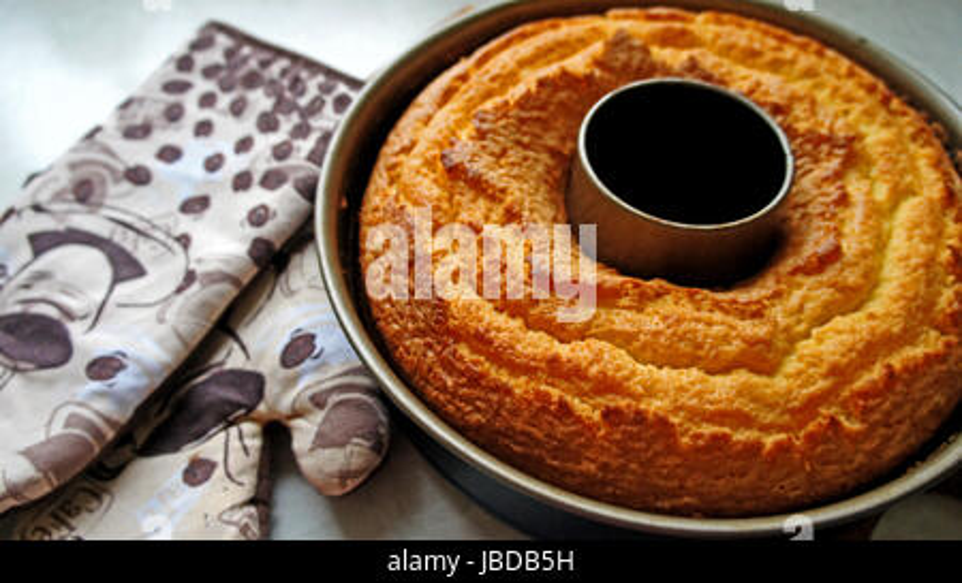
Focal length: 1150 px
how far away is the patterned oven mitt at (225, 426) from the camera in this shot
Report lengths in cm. Around 45.7cm
